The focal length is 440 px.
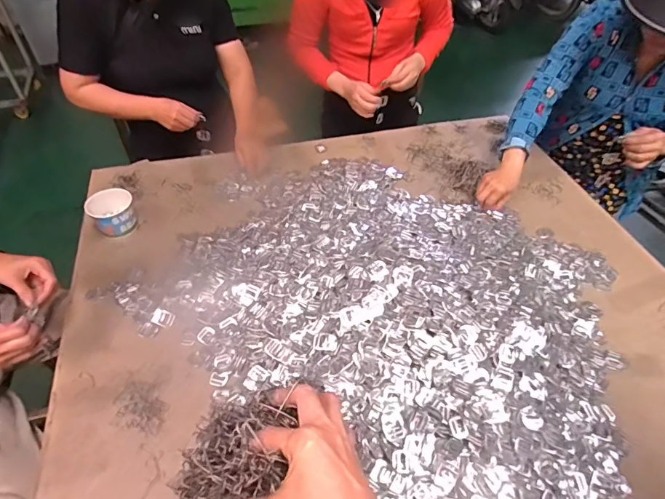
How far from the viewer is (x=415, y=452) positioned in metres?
0.625

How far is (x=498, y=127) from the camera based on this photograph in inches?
51.96

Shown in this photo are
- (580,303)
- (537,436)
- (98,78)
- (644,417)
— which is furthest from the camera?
(98,78)

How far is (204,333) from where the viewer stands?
79.7 cm

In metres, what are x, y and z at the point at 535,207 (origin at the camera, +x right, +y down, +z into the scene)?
(0.504, -0.104, 1.085)

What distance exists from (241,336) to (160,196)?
1.663ft

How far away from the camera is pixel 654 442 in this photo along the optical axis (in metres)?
0.701

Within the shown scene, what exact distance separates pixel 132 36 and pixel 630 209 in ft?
4.980

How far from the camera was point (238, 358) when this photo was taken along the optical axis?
75.0 centimetres

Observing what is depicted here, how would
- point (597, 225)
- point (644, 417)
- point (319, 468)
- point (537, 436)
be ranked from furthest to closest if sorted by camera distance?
point (597, 225)
point (644, 417)
point (537, 436)
point (319, 468)

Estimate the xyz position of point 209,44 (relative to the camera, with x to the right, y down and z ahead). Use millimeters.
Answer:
(-342, -571, 1216)

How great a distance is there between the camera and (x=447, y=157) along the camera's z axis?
1223 millimetres

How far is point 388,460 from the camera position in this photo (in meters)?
0.622

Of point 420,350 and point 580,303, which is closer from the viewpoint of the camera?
point 420,350

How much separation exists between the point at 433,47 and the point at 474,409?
109.3cm

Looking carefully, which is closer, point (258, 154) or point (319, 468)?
point (319, 468)

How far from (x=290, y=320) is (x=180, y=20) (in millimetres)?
881

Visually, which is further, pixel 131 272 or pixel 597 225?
pixel 597 225

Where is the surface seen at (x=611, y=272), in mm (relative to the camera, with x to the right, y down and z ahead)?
(582, 48, 910)

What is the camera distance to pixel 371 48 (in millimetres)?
1230

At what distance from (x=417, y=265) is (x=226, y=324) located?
36.3 cm

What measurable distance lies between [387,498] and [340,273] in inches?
14.77

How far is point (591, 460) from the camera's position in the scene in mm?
651
